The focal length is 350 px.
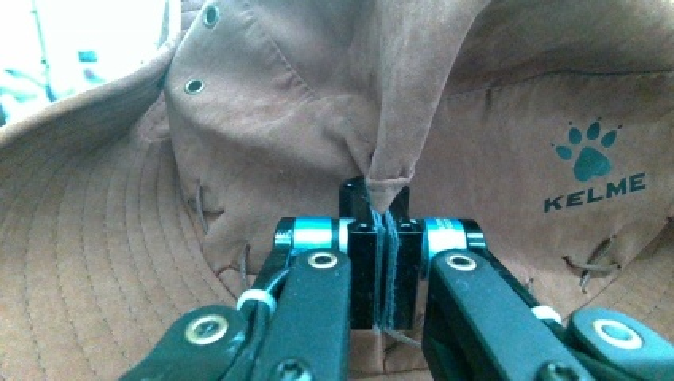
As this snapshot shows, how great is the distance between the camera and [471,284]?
68 millimetres

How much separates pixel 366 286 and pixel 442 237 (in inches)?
0.89

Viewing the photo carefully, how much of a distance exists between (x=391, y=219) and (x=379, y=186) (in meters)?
0.010

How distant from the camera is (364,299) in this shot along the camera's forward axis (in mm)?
88

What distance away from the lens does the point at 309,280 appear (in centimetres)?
6.7

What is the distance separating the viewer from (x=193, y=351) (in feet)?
0.171

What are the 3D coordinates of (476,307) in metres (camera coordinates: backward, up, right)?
(-0.062, -0.021, 0.025)

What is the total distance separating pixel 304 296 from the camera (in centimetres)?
6.3

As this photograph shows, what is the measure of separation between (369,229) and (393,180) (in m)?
0.017

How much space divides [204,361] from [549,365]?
0.050 metres

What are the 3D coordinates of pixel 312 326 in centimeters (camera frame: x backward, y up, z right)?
(-5.6, -2.2, -0.4)

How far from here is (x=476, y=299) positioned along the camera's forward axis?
0.209 feet

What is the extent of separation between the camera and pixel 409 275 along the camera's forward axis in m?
0.087

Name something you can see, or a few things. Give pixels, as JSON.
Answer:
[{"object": "KELME paw logo", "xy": [593, 170]}, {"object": "hat", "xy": [318, 119]}]

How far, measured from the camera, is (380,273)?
8.8cm
